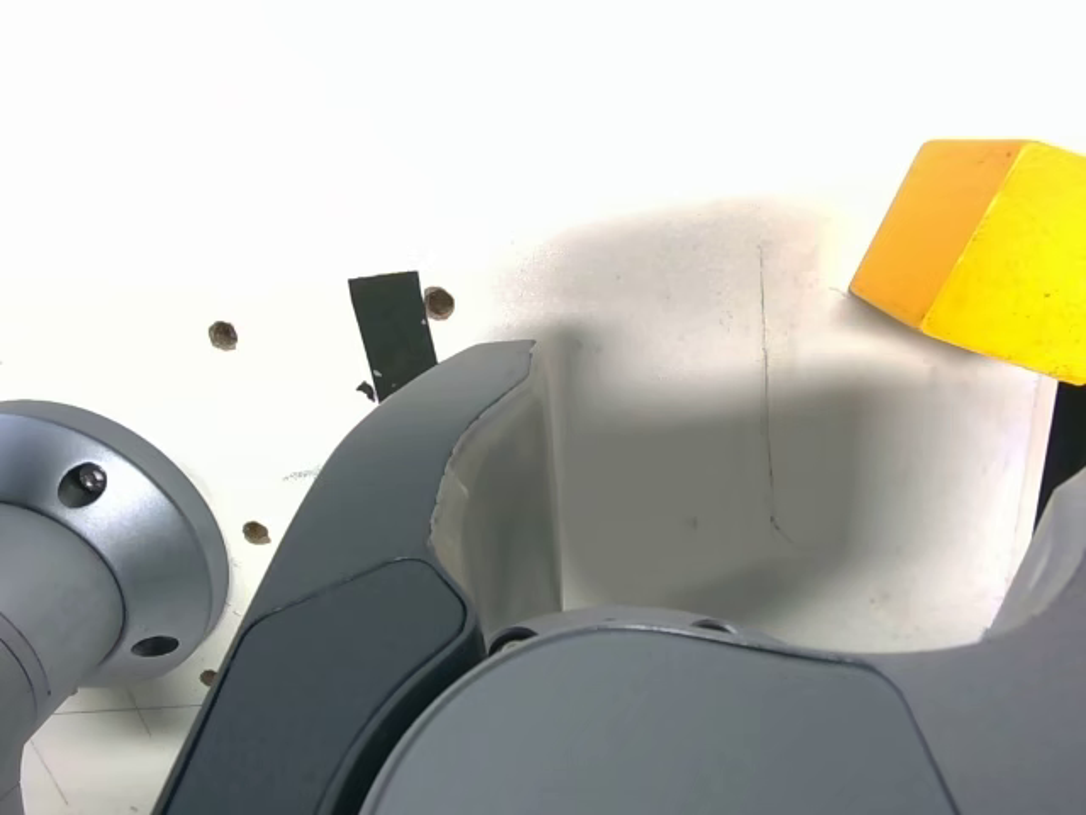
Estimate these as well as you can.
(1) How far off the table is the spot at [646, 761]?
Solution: About 0.142 metres
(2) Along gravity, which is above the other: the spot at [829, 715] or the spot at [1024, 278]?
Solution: The spot at [829, 715]
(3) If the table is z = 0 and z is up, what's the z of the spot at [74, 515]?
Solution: About 0.022 metres
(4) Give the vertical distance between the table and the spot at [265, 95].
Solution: About 0.000 metres
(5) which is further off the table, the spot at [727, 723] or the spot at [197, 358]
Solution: The spot at [727, 723]
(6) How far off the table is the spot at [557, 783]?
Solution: About 0.143 metres
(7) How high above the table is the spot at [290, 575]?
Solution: About 0.118 metres
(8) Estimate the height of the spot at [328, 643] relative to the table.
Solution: About 0.127 metres
